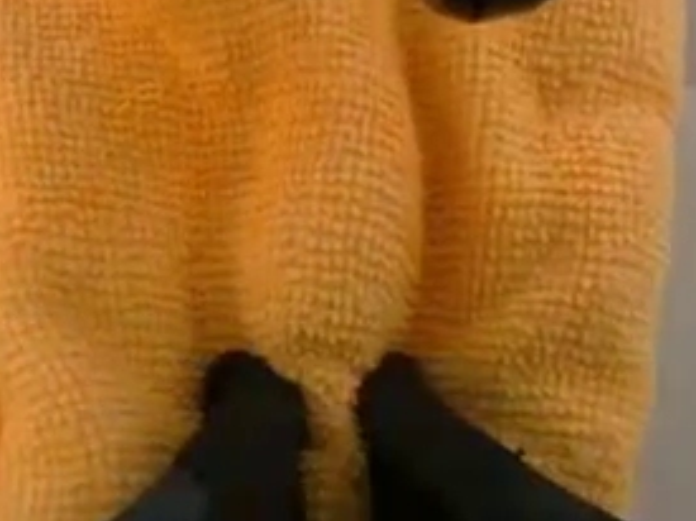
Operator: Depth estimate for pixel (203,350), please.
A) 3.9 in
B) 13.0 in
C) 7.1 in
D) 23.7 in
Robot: A
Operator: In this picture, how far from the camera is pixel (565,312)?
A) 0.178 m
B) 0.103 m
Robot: B
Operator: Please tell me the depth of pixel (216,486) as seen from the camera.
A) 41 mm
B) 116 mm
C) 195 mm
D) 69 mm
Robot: D
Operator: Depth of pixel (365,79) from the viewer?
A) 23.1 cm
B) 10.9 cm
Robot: B
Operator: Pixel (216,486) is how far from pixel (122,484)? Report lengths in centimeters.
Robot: 2.5 cm
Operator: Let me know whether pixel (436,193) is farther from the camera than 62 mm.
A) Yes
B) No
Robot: A
